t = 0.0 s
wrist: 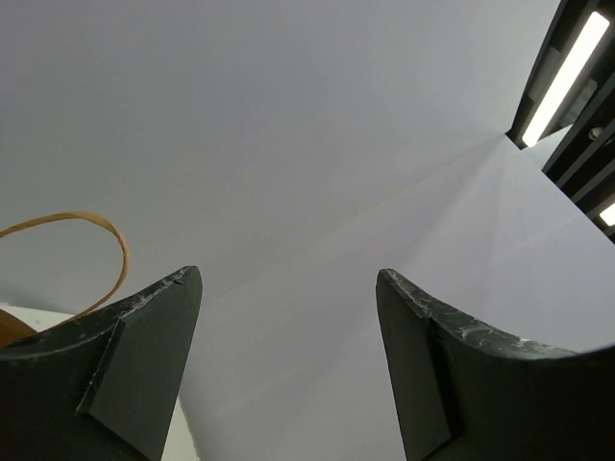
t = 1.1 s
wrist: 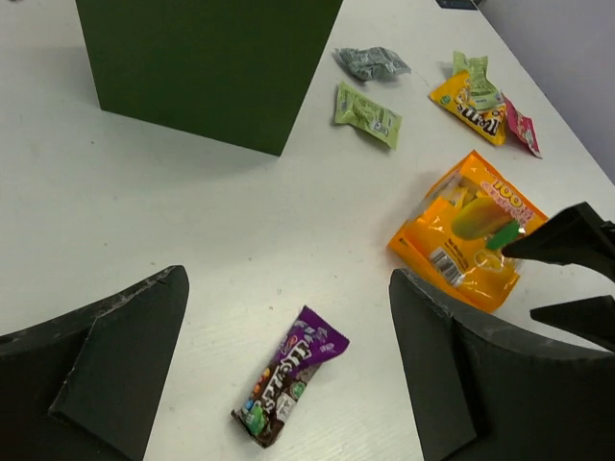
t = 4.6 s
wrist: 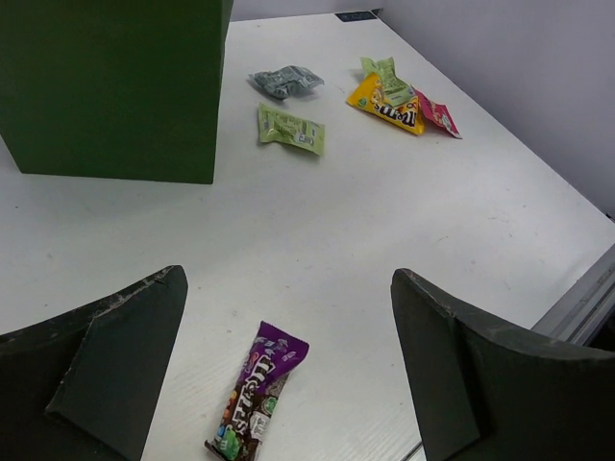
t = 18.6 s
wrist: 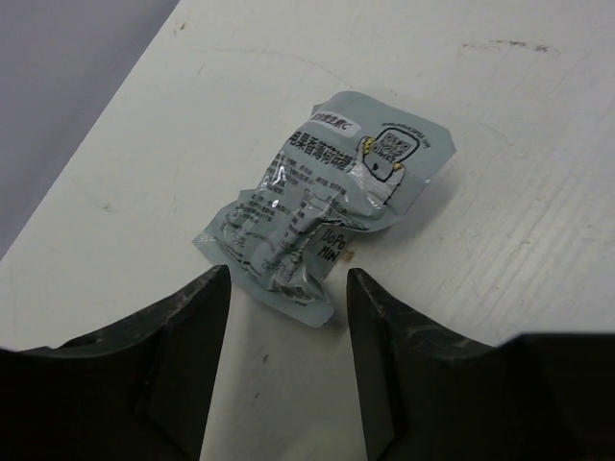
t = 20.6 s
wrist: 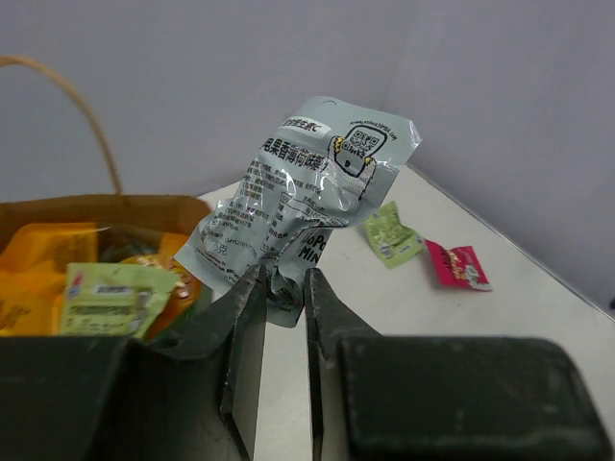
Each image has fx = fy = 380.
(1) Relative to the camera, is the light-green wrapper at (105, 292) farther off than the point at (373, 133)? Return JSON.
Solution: {"value": true}
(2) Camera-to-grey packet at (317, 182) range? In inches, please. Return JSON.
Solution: {"value_in": 5.4}
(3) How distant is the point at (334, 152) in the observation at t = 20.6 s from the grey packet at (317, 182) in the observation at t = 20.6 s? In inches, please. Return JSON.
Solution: {"value_in": 0.5}
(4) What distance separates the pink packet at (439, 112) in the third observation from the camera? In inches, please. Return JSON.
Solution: {"value_in": 26.1}
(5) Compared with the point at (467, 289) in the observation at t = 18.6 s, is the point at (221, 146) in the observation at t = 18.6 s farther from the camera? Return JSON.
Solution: {"value": true}
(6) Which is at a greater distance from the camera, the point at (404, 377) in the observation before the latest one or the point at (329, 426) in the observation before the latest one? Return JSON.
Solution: {"value": "point at (329, 426) in the observation before the latest one"}
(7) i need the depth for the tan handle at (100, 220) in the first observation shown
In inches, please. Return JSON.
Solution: {"value_in": 20.7}
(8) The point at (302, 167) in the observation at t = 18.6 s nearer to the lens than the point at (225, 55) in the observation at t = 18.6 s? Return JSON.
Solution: {"value": true}
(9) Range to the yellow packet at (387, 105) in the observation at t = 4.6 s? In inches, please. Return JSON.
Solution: {"value_in": 25.1}
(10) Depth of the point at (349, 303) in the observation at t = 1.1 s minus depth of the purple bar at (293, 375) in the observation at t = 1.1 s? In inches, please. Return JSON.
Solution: {"value_in": 2.5}
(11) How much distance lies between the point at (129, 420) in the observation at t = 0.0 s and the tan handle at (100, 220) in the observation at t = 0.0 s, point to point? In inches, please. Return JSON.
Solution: {"value_in": 19.7}
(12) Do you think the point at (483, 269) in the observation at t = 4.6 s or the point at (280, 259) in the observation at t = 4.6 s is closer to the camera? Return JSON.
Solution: {"value": "point at (280, 259) in the observation at t = 4.6 s"}
